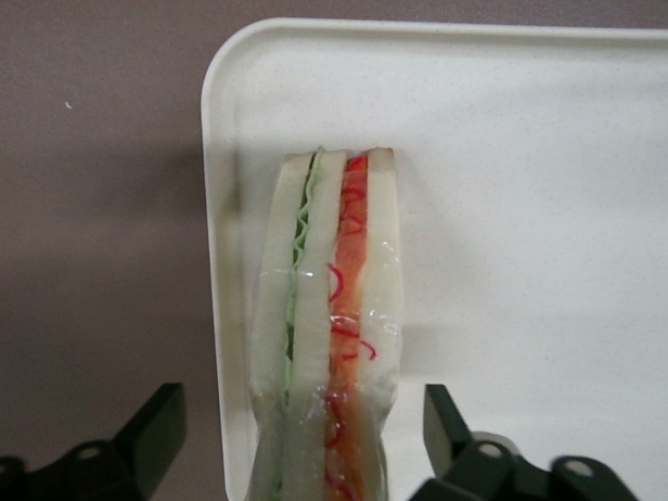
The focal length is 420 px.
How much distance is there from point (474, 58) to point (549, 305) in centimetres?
11.7

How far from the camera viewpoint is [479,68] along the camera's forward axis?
17.1 centimetres

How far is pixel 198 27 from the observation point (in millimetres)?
177

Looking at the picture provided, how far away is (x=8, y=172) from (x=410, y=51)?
0.194m

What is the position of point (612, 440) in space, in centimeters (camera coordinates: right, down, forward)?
(14.7, 10.1, 21.8)

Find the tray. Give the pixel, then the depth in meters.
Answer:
(531, 207), 0.186 meters

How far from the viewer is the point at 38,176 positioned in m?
0.201

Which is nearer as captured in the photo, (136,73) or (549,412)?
(136,73)

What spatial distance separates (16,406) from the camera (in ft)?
0.799

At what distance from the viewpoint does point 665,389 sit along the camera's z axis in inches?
8.14

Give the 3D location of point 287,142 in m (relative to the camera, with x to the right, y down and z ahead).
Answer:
(-0.020, -0.047, 0.185)

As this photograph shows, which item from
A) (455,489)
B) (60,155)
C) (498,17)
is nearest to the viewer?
(455,489)

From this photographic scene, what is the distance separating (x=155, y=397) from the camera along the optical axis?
135 millimetres

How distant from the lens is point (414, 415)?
22.2 cm

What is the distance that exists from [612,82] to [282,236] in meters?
0.147

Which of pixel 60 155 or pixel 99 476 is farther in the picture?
pixel 60 155

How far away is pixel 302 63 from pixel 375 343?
0.118 metres

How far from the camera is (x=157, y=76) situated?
0.602 ft
